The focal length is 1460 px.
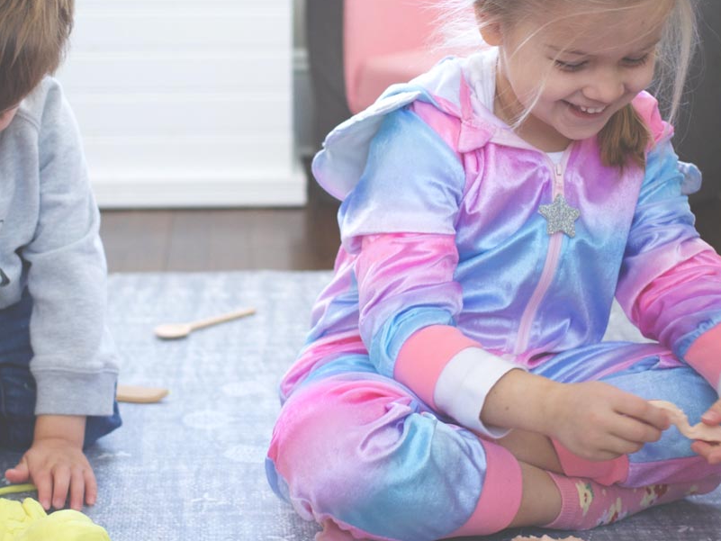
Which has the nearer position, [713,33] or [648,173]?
[648,173]

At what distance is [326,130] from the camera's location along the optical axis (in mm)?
2297

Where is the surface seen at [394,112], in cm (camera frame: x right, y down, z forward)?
(3, -12, 112)

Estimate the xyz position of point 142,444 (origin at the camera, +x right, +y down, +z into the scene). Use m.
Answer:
(-0.19, 0.15, 1.28)

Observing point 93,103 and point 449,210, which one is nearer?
point 449,210

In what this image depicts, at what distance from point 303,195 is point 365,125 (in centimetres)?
116

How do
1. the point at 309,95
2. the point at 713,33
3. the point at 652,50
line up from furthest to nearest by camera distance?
1. the point at 309,95
2. the point at 713,33
3. the point at 652,50

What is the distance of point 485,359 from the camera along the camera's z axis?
3.37 ft

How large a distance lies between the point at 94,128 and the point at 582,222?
1.27m

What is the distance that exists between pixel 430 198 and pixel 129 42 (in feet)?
4.06

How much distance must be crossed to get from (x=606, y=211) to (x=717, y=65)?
3.51 feet

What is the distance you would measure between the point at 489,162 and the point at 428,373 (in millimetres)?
178

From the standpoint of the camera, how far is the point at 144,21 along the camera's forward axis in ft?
7.25

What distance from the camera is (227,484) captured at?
1.19 m

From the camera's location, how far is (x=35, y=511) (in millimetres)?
1071

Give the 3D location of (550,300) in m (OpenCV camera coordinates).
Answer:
(0.15, 0.02, 1.15)

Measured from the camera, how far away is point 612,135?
1.12 metres

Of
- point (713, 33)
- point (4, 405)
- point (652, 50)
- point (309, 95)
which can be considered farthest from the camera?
point (309, 95)

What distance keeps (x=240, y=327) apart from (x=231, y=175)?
2.29ft

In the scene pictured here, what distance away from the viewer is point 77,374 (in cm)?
121

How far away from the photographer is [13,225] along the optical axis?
123 cm

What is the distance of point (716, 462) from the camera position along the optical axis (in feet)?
3.35
